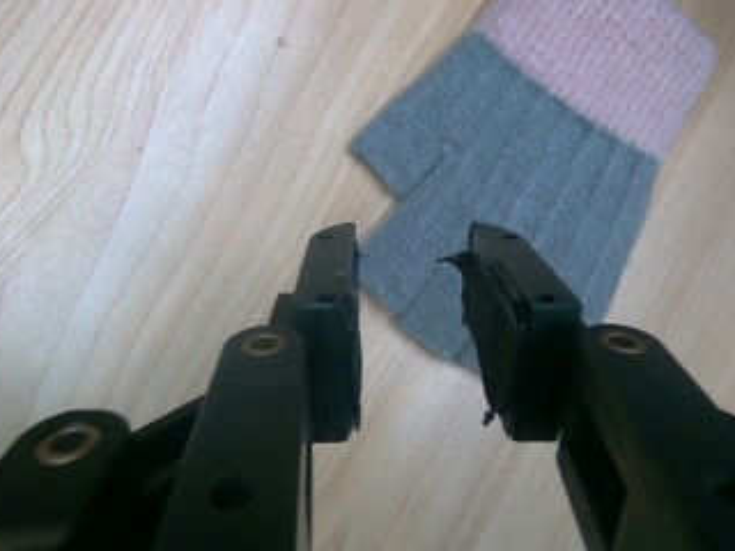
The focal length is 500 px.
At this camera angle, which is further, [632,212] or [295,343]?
[632,212]

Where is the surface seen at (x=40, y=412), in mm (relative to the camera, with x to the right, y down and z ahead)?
(-102, 43, 156)

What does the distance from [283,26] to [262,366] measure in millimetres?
149

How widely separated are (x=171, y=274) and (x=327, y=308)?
10.2 cm

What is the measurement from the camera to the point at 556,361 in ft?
0.265

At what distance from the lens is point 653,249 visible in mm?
189

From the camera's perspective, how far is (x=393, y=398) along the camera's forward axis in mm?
170

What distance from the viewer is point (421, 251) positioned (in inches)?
6.80

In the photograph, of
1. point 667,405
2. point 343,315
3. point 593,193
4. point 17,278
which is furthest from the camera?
point 593,193

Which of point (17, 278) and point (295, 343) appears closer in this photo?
point (295, 343)

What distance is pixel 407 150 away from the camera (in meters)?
0.175

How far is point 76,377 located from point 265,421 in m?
0.126

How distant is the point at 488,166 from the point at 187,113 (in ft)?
0.350

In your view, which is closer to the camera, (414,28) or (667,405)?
(667,405)

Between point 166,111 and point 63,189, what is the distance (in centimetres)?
4.2

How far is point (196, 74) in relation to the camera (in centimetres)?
17.4

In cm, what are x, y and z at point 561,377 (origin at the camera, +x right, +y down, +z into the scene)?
(3.2, 1.7, 8.2)

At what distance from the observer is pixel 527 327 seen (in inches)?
3.13

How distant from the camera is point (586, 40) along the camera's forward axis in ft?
0.613

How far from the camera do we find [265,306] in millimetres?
168

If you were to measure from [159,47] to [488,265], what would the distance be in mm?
144

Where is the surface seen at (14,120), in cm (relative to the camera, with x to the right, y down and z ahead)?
(-11.6, -5.1, 16.5)

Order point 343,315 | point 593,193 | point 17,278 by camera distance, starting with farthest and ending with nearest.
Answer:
point 593,193
point 17,278
point 343,315
